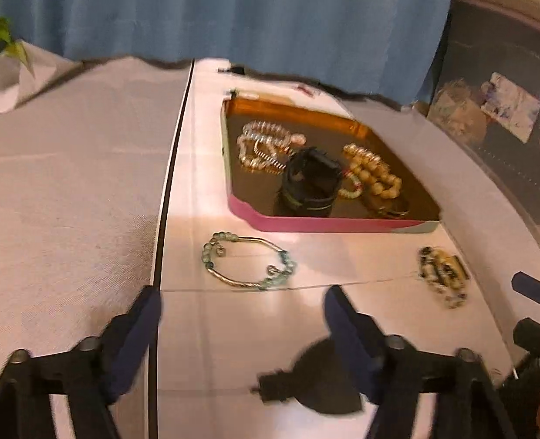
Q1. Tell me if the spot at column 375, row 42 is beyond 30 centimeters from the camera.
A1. Yes.

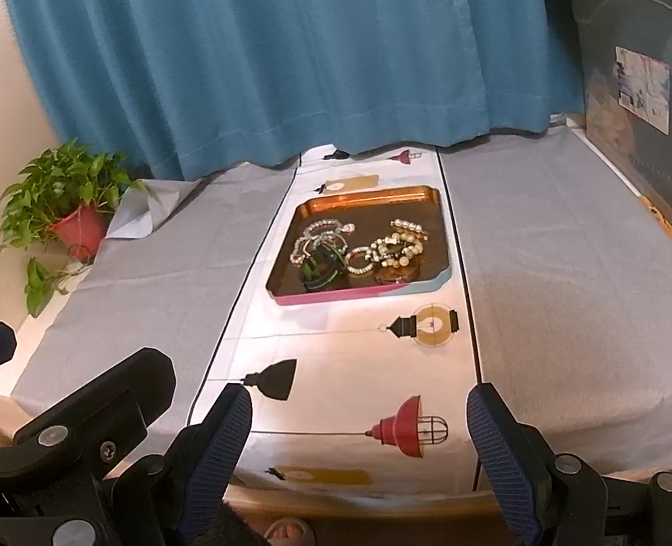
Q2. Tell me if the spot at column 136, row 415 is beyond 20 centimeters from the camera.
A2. No.

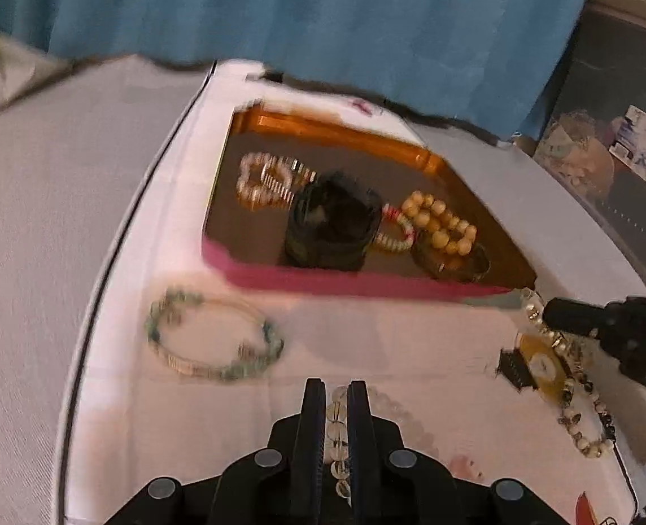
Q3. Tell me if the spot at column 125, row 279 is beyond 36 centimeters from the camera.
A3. No.

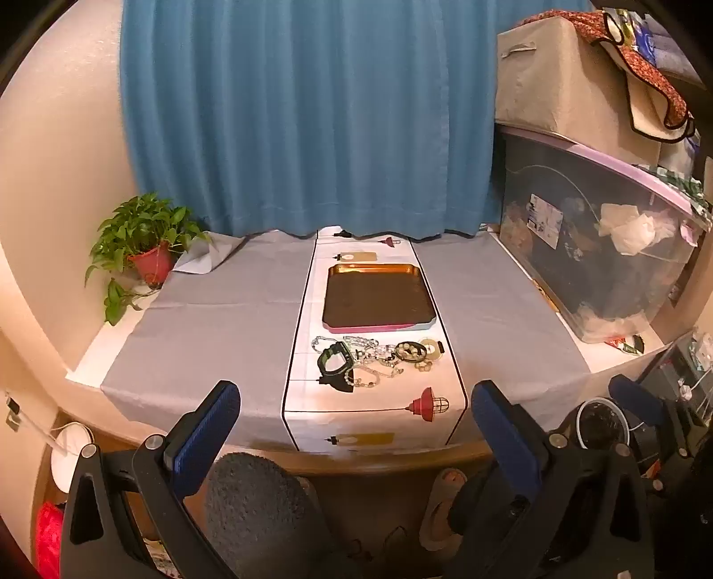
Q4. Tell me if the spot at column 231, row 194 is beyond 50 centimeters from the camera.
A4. Yes.

